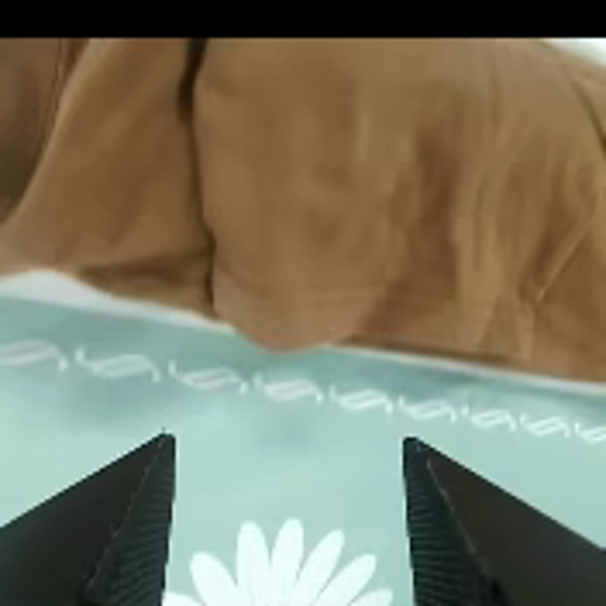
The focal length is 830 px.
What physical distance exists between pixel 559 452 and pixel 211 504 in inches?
6.93

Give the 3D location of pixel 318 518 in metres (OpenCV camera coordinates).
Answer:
(0.006, 0.088, 0.335)

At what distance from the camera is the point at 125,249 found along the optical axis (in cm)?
28.7

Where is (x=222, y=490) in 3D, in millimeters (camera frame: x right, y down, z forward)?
(-31, 72, 316)

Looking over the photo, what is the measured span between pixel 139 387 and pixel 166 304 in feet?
0.105

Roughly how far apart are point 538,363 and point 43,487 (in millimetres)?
226

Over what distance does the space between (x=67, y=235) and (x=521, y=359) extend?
0.212m

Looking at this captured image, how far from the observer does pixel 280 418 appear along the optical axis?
0.327m

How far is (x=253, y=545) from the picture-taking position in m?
0.322

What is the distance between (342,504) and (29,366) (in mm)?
138

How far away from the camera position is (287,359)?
12.92 inches

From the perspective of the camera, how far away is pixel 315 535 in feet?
1.098

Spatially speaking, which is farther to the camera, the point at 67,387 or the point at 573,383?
the point at 573,383

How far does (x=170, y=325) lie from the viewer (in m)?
0.306

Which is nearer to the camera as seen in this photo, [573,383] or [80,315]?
[80,315]

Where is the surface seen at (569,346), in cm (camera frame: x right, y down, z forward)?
(12.6, 2.0, 38.9)

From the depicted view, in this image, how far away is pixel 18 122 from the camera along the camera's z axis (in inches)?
10.37

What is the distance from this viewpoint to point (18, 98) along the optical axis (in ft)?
0.862

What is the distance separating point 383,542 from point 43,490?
145mm

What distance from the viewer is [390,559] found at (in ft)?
1.153
